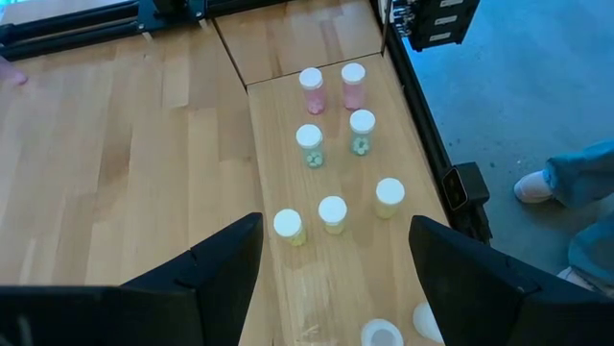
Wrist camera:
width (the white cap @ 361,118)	2.6 centimetres
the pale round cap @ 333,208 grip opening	2.6 centimetres
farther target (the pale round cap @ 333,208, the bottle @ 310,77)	the bottle
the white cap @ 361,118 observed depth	33.0 centimetres
